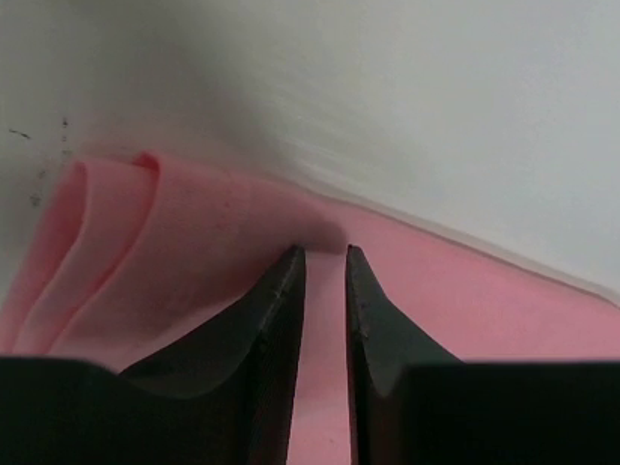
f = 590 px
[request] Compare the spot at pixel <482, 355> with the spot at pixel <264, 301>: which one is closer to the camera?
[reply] the spot at pixel <264, 301>
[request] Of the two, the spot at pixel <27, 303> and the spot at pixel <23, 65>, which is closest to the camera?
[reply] the spot at pixel <23, 65>
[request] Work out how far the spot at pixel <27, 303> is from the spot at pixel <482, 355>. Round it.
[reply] 16 centimetres
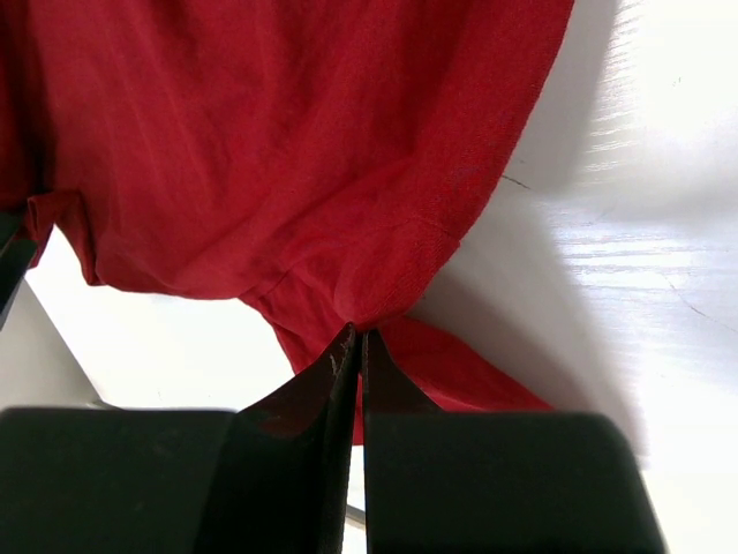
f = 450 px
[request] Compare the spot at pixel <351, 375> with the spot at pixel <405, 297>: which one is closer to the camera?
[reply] the spot at pixel <351, 375>
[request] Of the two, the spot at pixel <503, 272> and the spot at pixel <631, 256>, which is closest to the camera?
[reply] the spot at pixel <631, 256>
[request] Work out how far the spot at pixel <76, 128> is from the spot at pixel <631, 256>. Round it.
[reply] 38 centimetres
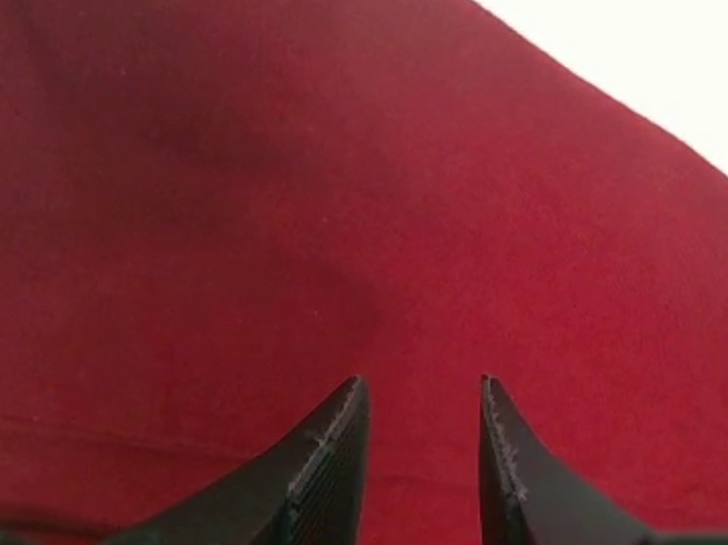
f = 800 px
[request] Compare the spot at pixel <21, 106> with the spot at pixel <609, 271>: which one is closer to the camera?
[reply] the spot at pixel <21, 106>
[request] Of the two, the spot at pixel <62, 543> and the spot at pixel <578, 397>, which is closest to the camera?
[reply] the spot at pixel <62, 543>
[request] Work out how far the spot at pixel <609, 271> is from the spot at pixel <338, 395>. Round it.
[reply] 11 centimetres
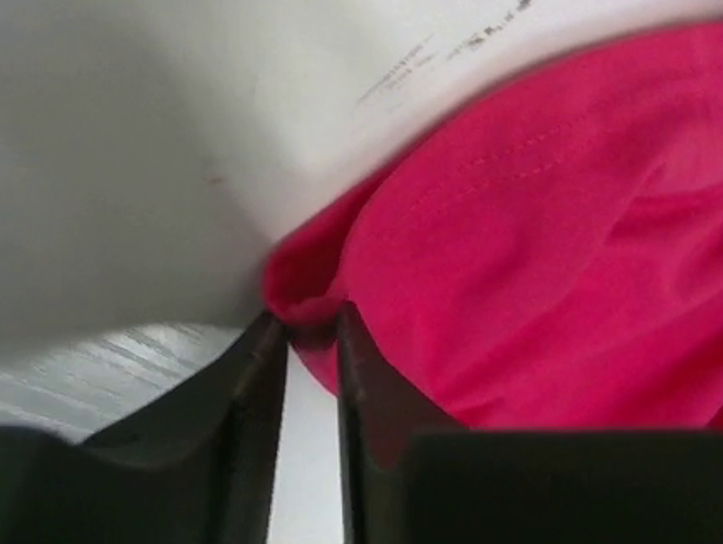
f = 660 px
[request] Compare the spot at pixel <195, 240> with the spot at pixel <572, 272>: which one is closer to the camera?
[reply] the spot at pixel <195, 240>
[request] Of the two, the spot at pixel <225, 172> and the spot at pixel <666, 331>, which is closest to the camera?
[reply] the spot at pixel <225, 172>
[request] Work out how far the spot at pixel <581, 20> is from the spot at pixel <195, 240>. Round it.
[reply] 10 centimetres
